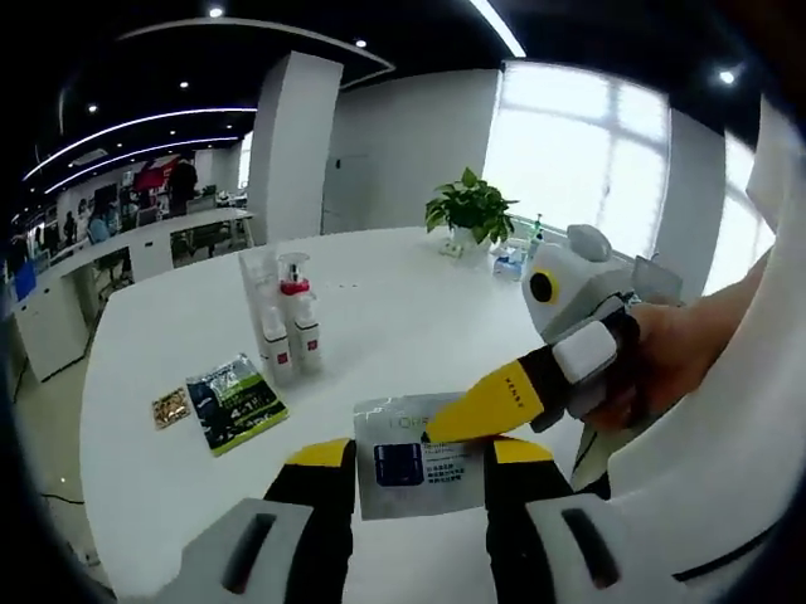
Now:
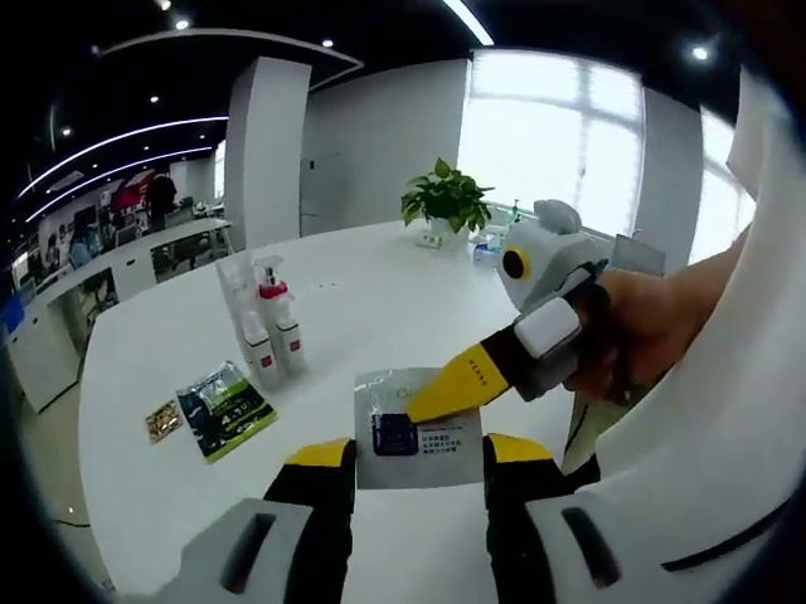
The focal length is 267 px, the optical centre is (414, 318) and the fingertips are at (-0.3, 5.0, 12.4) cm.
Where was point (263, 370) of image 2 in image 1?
[278, 367]
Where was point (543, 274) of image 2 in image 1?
[572, 300]
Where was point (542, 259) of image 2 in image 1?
[572, 285]
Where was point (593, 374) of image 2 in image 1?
[612, 403]
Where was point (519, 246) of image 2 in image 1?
[549, 269]
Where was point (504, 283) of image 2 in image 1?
[527, 303]
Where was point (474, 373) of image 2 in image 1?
[510, 393]
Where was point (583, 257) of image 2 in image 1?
[613, 286]
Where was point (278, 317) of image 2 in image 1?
[298, 315]
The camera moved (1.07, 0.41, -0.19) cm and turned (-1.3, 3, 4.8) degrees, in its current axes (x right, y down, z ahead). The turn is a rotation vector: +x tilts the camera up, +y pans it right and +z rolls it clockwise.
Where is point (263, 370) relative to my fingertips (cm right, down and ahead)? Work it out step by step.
In image 1: (278, 367)
Lens distortion: too large to triangulate
Depth by eye ≈ 30.5 cm
Right of the camera ≈ -19.8 cm
Down from the camera ≈ 6.8 cm
Offset = (right, down, depth) − fingertips = (-19.8, 6.8, 30.5) − (-0.3, 5.0, 12.4) = (-19.5, 1.8, 18.1) cm
Is that point where the fingertips would close? no
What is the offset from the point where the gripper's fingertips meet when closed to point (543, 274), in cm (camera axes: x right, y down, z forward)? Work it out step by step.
In image 1: (572, 300)
Lens distortion: too large to triangulate
Depth by eye ≈ 16.2 cm
Right of the camera ≈ 8.6 cm
Down from the camera ≈ -2.9 cm
Offset = (right, down, depth) − fingertips = (8.6, -2.9, 16.2) − (-0.3, 5.0, 12.4) = (8.9, -7.9, 3.8) cm
Is that point where the fingertips would close? no
